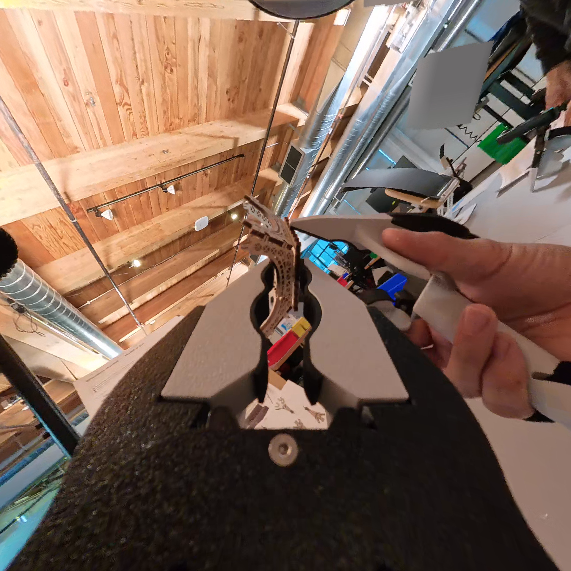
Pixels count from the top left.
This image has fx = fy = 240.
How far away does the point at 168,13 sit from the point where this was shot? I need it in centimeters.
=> The camera is 169.6 centimeters from the point at 168,13.
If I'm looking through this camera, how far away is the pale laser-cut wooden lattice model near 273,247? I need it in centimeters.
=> Depth: 11.9 centimeters.
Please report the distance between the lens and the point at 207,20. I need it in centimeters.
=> Approximately 224.4 centimeters.
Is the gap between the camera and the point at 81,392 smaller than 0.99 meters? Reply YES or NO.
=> YES
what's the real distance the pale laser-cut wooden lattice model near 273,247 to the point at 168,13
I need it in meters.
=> Estimated: 2.609 meters.
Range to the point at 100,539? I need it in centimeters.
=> Close to 3.9 centimeters.
